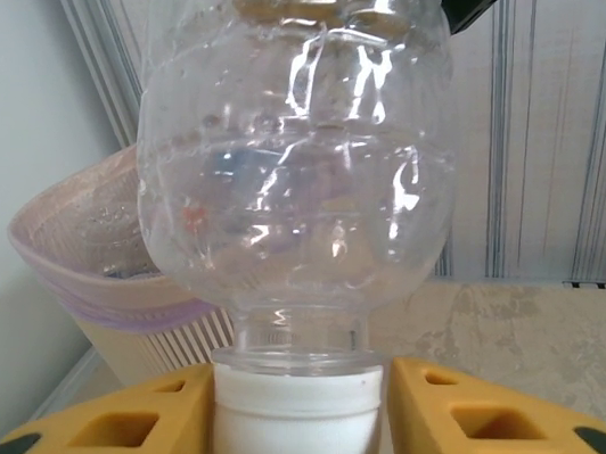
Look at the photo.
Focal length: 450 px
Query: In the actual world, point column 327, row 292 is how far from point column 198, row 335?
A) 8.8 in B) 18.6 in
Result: A
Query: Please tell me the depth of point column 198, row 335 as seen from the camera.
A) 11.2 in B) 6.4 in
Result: A
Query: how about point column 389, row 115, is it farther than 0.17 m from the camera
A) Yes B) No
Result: B
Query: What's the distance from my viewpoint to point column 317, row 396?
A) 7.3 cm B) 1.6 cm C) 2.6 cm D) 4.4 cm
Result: A
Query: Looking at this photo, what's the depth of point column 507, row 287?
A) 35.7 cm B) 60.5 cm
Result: B
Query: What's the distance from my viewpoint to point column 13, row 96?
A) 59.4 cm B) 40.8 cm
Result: A
